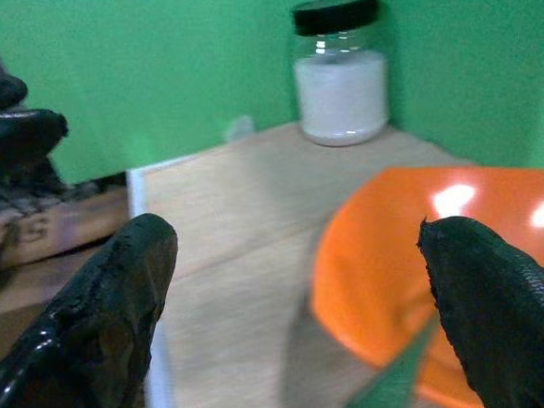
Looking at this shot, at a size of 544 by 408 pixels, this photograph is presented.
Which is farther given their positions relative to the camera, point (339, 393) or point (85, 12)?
point (85, 12)

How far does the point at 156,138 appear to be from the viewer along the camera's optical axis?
509 millimetres

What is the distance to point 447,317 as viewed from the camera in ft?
0.28

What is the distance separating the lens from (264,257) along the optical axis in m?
0.31

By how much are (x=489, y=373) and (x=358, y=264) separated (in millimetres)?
179

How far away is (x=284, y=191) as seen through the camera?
396 mm

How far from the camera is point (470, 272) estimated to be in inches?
3.00

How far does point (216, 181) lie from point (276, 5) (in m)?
0.23

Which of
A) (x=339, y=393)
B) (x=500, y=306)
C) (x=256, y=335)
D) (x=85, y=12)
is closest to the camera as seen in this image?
(x=500, y=306)

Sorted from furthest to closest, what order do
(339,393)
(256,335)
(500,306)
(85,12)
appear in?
(85,12)
(256,335)
(339,393)
(500,306)

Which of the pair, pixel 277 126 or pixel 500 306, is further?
pixel 277 126

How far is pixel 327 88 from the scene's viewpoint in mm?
424

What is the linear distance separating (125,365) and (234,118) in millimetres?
465

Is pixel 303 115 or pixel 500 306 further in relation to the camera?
pixel 303 115

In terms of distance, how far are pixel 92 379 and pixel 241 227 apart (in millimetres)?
296

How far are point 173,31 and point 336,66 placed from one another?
0.20m

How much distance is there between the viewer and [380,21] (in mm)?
428

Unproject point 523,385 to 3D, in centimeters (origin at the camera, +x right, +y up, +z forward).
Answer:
(4.1, -3.0, 6.2)

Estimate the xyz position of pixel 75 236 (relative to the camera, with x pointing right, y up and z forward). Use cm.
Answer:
(-41.4, -6.9, 80.0)

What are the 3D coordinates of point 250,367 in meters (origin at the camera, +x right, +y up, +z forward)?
(-0.013, -0.099, 0.231)

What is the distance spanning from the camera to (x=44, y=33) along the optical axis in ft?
1.45

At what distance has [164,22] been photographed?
17.78 inches

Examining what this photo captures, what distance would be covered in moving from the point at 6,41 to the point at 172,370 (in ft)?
1.41
